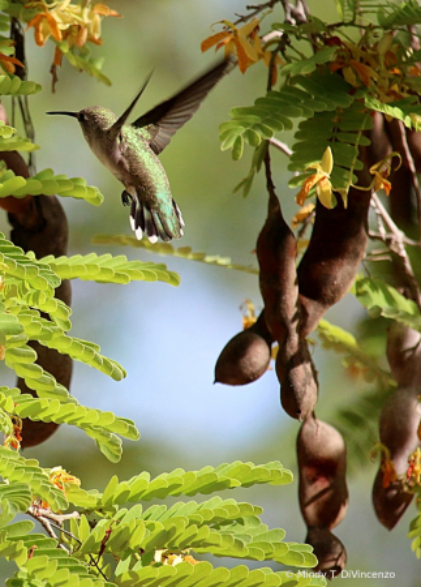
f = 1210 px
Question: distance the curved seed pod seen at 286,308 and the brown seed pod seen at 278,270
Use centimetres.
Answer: Around 2 centimetres.

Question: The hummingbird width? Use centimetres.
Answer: Around 8 centimetres.

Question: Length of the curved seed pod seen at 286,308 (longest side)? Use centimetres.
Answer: Around 13 centimetres.

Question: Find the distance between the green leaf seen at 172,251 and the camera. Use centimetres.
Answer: Around 70 centimetres.

